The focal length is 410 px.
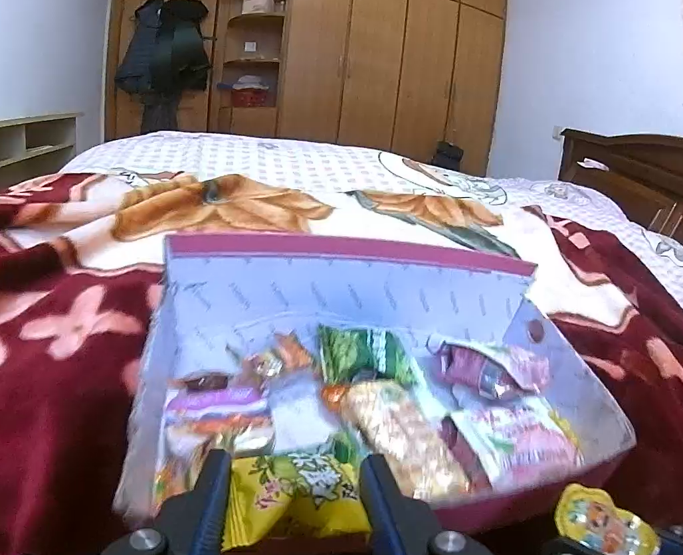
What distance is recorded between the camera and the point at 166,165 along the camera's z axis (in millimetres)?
810

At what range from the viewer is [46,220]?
1.189 feet

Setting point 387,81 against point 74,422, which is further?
point 387,81

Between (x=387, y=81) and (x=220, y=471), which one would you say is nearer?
(x=220, y=471)

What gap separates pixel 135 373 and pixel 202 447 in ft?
0.283

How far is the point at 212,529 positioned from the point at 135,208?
51.2cm

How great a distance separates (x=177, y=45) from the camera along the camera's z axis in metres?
2.547

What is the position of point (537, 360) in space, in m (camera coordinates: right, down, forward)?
(0.135, 0.051, 0.252)

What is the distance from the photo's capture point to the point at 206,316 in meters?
0.267

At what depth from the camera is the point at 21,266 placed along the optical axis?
29.0cm

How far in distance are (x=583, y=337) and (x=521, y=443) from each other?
0.265m

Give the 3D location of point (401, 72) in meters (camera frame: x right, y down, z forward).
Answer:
(0.458, -1.482, 2.642)

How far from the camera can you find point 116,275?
337mm

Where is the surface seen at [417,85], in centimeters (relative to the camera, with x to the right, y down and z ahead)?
(57.3, -141.0, 269.4)

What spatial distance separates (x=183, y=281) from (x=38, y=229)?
9.87 inches

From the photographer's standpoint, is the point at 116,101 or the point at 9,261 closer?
the point at 9,261

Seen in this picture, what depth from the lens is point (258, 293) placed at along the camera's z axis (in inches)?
10.58

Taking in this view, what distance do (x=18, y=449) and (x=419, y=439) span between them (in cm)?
21.8

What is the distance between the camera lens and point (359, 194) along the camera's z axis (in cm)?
76.4

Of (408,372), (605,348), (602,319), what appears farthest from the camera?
(602,319)

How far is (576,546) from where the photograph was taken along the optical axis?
98 millimetres

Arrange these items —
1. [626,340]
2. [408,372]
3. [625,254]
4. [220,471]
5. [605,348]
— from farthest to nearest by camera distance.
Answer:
[625,254], [626,340], [605,348], [408,372], [220,471]

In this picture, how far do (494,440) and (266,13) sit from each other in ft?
10.274
